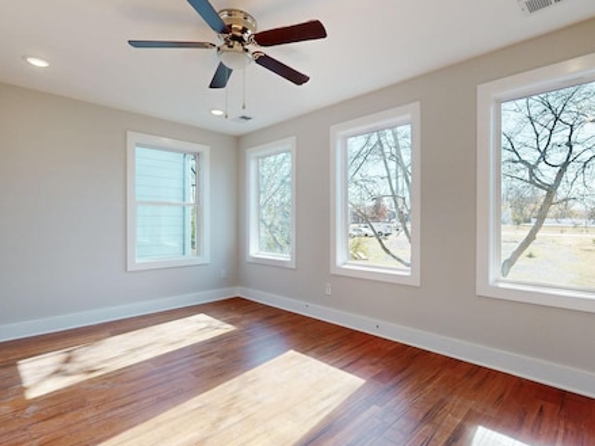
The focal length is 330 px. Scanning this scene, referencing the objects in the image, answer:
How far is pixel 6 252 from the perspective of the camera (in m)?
3.45

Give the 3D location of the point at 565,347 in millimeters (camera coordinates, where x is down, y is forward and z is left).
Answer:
(899, 2305, -1940)

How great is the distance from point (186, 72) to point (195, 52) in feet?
1.38

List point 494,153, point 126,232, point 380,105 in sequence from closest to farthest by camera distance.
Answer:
point 494,153, point 380,105, point 126,232

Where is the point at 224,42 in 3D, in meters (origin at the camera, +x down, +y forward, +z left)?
(-1.22, 2.25, 0.49)

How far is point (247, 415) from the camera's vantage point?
2094 mm

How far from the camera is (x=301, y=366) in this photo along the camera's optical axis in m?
2.75

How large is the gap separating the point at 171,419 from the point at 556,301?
2.76m

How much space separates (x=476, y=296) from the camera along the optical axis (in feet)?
9.01

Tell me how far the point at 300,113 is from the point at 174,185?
6.81 ft

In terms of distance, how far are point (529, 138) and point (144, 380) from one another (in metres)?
3.57

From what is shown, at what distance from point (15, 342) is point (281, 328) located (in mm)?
2634

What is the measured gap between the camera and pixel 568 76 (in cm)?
231

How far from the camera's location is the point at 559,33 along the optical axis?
233 centimetres

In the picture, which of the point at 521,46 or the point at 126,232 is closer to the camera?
the point at 521,46

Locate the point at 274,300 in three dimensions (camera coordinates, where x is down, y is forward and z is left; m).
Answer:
(1.09, 4.65, 0.31)

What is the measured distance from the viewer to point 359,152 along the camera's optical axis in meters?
3.78

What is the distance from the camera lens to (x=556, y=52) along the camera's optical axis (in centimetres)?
235

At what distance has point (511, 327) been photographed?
2554mm

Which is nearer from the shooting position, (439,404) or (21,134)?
(439,404)

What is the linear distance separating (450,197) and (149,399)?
2848 mm

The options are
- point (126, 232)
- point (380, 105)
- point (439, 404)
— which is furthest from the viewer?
point (126, 232)

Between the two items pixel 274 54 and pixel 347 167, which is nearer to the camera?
pixel 274 54
